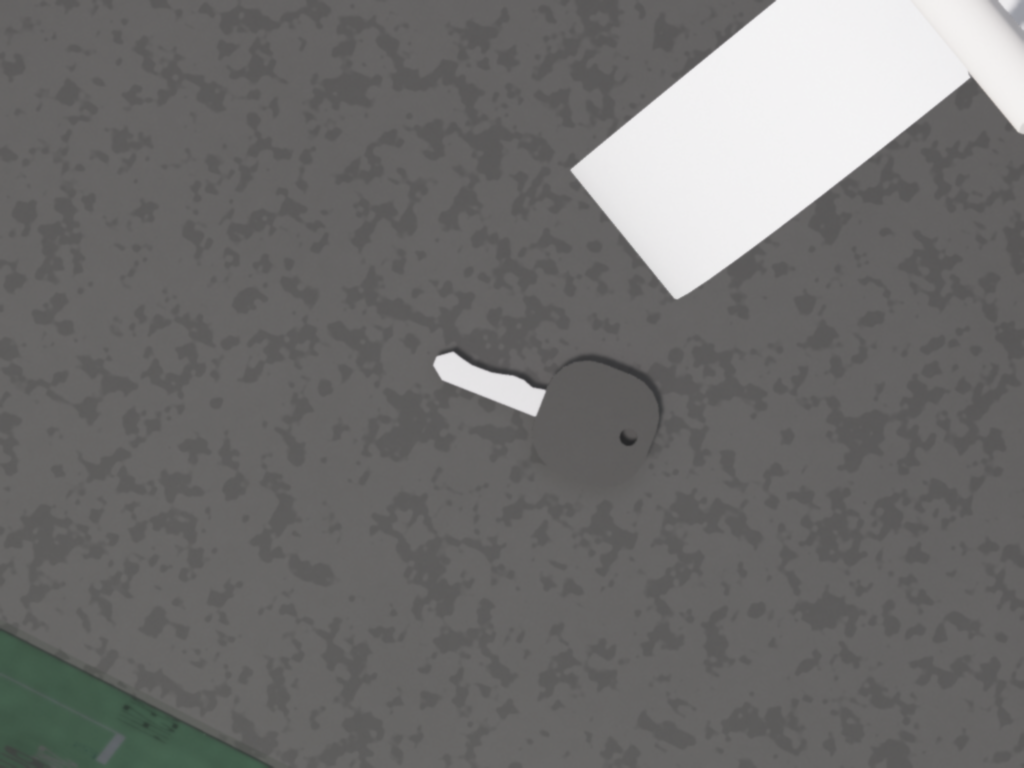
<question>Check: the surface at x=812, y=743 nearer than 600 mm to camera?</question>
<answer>Nope</answer>
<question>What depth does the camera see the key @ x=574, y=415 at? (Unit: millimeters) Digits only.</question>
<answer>1004</answer>
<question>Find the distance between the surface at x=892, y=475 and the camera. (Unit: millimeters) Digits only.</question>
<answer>1009</answer>
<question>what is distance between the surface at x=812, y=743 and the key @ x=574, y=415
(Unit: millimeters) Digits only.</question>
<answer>92</answer>
